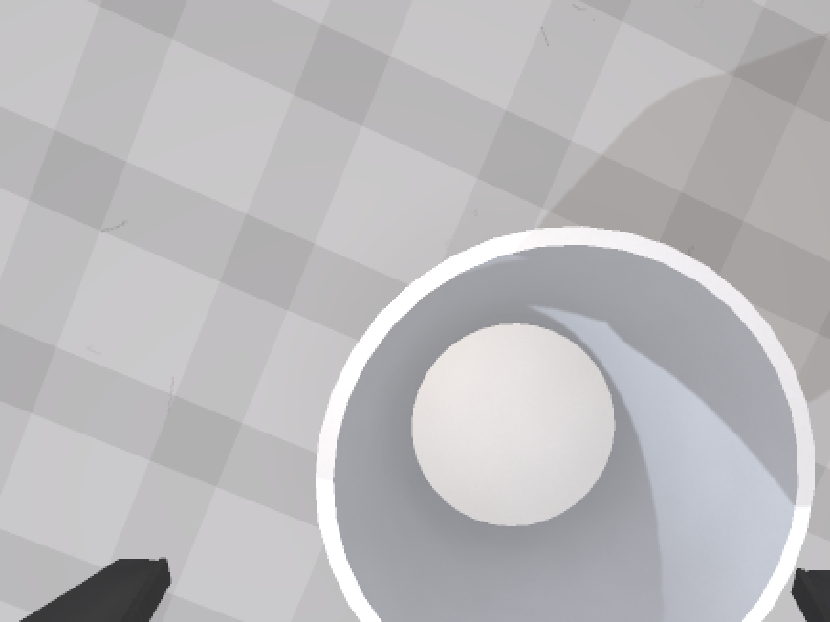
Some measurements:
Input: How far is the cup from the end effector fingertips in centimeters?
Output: 11.1cm
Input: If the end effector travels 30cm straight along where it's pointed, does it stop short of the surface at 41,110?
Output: nope
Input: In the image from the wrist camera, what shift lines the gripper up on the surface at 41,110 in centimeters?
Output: left 11.3cm, up 5.1cm
